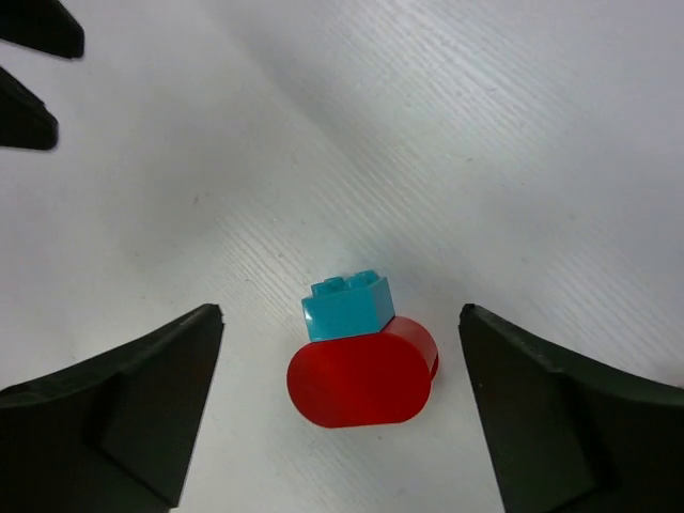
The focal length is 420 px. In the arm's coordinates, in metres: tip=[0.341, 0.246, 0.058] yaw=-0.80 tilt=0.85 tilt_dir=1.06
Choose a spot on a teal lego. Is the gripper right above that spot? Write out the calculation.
Teal lego: at (343, 307)
Spot straight below the gripper: (357, 302)
Error right in the picture ≈ -0.006 m
Error up in the picture ≈ -0.002 m
Picture right, in the arm's axes = (cos(yaw), sin(yaw)) = (cos(-0.80), sin(-0.80)) = (0.697, -0.717)
Picture up, in the arm's axes = (-sin(yaw), cos(yaw)) = (0.717, 0.697)
Move = error right × picture right + error up × picture up = -0.006 × (0.697, -0.717) + (-0.002) × (0.717, 0.697) = (-0.006, 0.003) m
New position = tip + move = (0.341, 0.246) + (-0.006, 0.003) = (0.335, 0.249) m
Distance to move = √((-0.006)² + 0.003²) = 0.007 m
Lined up (within 0.02 m)? 0.007 < 0.02, so yes
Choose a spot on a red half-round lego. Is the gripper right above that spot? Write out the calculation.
Red half-round lego: at (364, 379)
Spot straight below the gripper: (357, 302)
Error right in the picture ≈ 0.003 m
Error up in the picture ≈ -0.031 m
Picture right, in the arm's axes = (cos(yaw), sin(yaw)) = (cos(-0.80), sin(-0.80)) = (0.697, -0.717)
Picture up, in the arm's axes = (-sin(yaw), cos(yaw)) = (0.717, 0.697)
Move = error right × picture right + error up × picture up = 0.003 × (0.697, -0.717) + (-0.031) × (0.717, 0.697) = (-0.020, -0.024) m
New position = tip + move = (0.341, 0.246) + (-0.020, -0.024) = (0.321, 0.222) m
Distance to move = √((-0.020)² + (-0.024)²) = 0.031 m
Lined up (within 0.02 m)? 0.031 ≥ 0.02, so no
